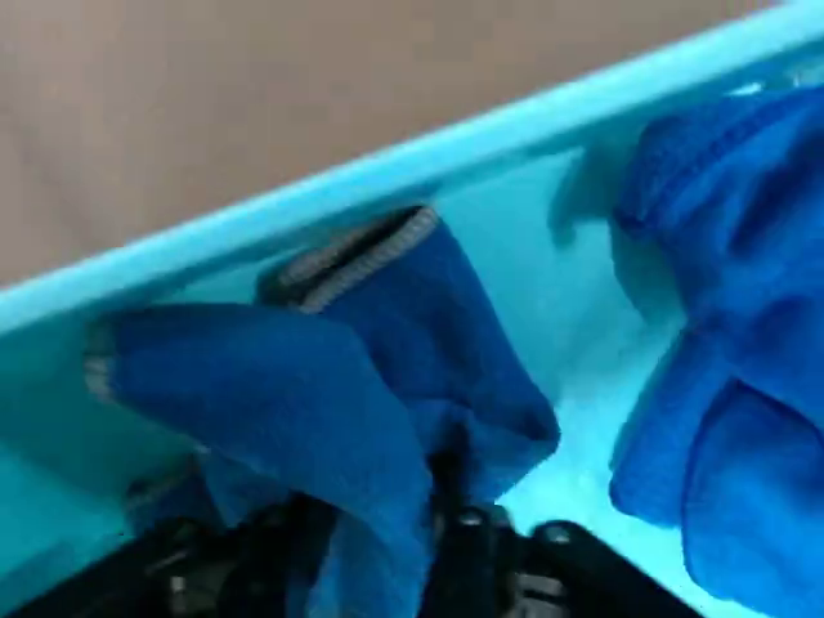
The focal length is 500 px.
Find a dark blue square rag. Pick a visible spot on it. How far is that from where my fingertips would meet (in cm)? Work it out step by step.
Where the fingertips would meet: at (387, 478), depth: about 15.6 cm
Dark blue square rag: at (325, 395), depth: about 11.2 cm
Forward = object depth - fingertip depth = 11.2 - 15.6 = -4.4 cm
Right of the fingertips: about -1.2 cm
Down from the fingertips: about -3.3 cm
Straight-line distance = sqrt(forward^2 + right^2 + down^2) = sqrt((-4.4)^2 + (-1.2)^2 + (-3.3)^2) = 5.6 cm
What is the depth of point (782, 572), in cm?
14.3
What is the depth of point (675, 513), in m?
0.157
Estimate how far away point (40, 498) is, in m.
0.145
